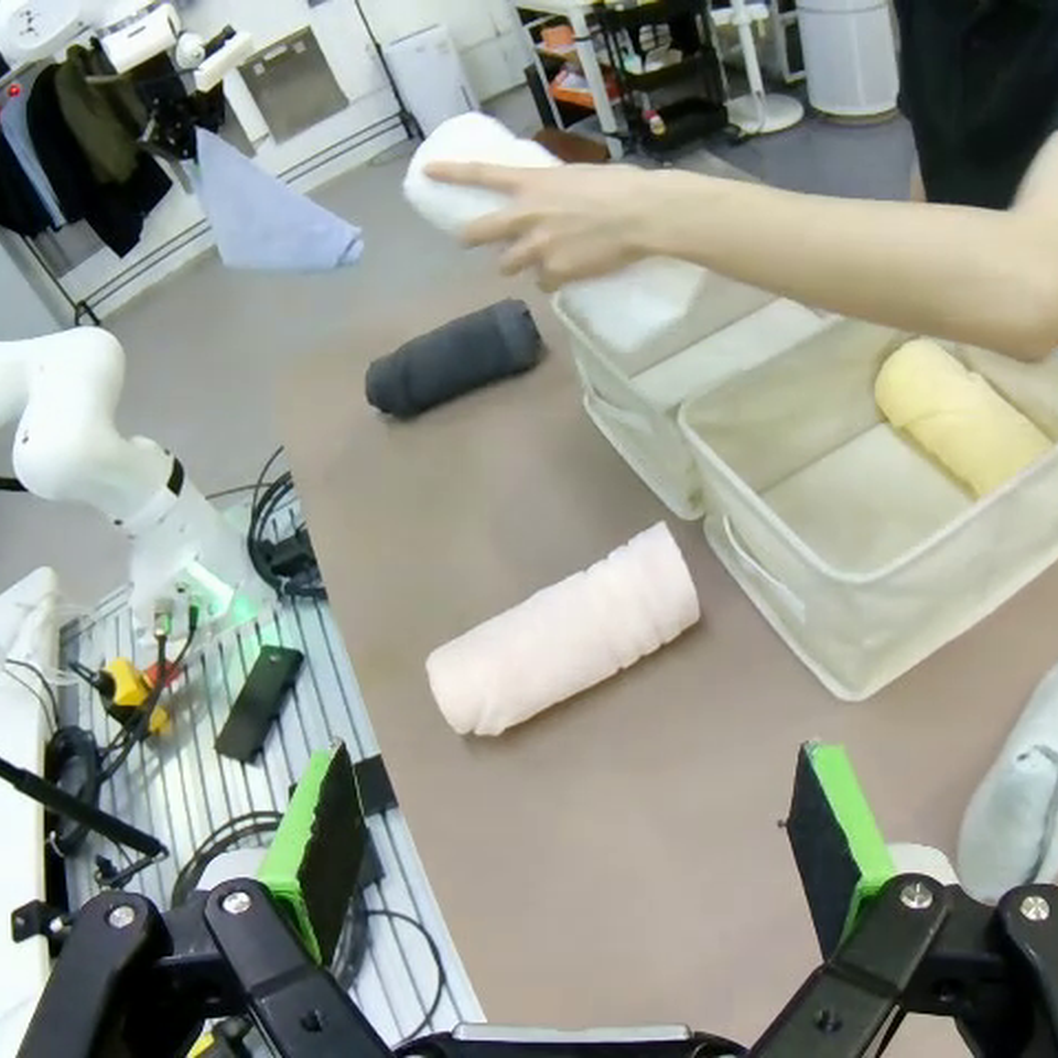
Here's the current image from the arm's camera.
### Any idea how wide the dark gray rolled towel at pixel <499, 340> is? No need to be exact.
About 78 millimeters.

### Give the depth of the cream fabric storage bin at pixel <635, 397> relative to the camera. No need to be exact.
About 645 millimeters.

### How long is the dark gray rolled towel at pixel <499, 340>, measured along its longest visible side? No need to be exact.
About 208 millimeters.

